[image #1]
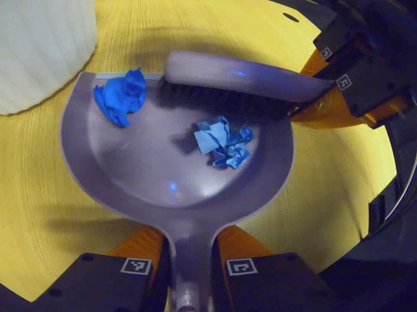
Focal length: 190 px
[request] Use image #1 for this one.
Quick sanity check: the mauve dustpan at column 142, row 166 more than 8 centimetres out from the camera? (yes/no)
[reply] yes
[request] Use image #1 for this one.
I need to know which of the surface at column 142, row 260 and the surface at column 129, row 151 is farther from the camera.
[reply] It's the surface at column 129, row 151.
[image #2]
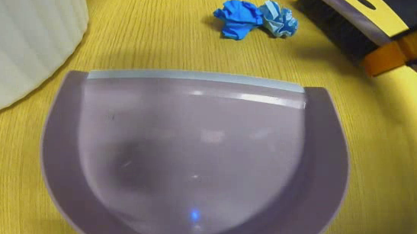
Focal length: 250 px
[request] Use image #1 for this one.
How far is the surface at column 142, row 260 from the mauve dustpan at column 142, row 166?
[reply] Close to 9.3 centimetres.
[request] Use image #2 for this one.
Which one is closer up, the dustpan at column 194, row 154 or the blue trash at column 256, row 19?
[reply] The dustpan is in front.
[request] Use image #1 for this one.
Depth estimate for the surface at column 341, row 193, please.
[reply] The depth is 21.8 centimetres.
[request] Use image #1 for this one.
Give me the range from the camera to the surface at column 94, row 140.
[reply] Its depth is about 14.1 centimetres.
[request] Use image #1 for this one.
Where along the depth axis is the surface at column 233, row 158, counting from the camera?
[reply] Maybe 15.6 centimetres.
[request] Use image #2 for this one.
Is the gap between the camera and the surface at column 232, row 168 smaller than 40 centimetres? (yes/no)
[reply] yes
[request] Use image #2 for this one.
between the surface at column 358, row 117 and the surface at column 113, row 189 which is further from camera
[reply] The more distant is the surface at column 358, row 117.
